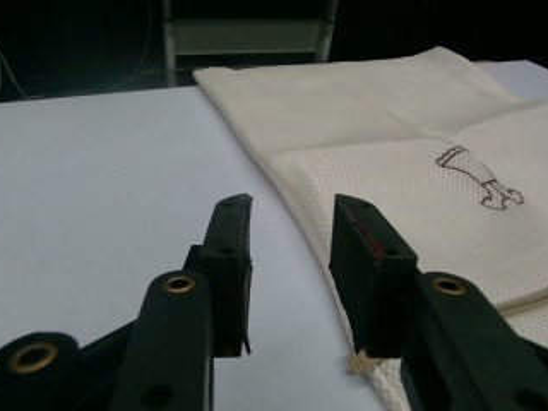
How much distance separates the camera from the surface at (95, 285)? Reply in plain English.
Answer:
Somewhere near 21.8 cm.
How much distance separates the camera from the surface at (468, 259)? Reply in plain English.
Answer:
Somewhere near 26.4 cm.
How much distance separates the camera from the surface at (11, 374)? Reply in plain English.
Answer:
Somewhere near 5.0 cm.
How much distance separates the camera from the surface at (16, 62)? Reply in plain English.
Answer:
Somewhere near 133.0 cm.
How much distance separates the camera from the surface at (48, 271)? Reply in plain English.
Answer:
Somewhere near 22.2 cm.
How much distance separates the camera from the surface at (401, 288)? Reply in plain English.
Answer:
Somewhere near 7.6 cm.
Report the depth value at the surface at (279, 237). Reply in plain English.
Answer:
I'd estimate 26.3 cm.
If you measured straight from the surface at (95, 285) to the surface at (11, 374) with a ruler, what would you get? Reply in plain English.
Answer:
Straight line: 18.4 cm.
